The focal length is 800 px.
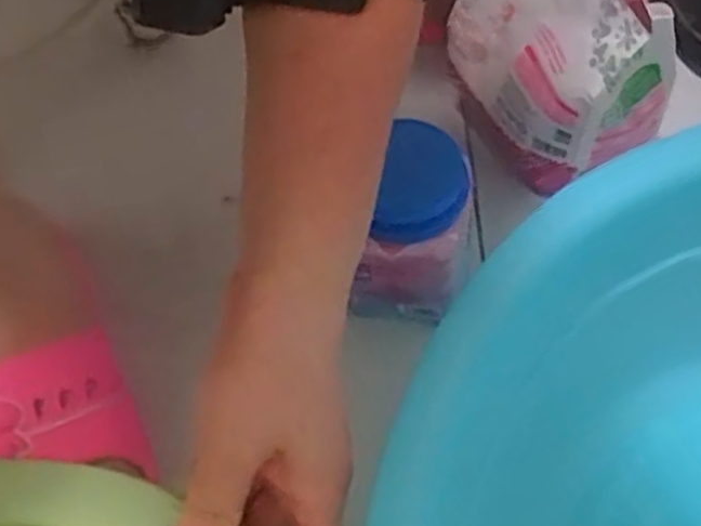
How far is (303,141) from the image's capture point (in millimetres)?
301

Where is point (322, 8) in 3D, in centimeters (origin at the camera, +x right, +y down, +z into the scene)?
(-1.0, -9.6, 30.0)

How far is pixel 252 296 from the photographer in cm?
30.4

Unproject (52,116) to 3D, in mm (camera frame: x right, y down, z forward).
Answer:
(-240, -121, 684)

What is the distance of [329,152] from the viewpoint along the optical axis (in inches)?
11.88

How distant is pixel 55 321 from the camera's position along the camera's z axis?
1.608 ft

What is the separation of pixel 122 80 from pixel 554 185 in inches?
14.57

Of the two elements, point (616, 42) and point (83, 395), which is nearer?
point (616, 42)

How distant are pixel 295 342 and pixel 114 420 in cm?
22.2

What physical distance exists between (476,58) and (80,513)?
367 millimetres

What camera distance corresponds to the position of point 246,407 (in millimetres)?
305

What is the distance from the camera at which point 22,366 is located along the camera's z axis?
0.49 meters

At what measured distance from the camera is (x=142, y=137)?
69.6 centimetres

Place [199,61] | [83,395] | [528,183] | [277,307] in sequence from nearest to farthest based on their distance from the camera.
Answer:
[277,307]
[83,395]
[528,183]
[199,61]

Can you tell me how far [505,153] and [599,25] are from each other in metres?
0.16

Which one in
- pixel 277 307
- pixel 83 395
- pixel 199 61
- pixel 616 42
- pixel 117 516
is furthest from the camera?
pixel 199 61

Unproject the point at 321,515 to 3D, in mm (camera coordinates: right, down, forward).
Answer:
(-10, 99, 327)

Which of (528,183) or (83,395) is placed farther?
(528,183)

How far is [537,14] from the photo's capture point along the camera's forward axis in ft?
1.58

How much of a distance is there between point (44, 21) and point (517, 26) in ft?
1.48

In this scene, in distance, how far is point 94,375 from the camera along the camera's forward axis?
1.610ft

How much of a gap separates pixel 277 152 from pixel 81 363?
0.24m

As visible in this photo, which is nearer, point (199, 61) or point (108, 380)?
point (108, 380)
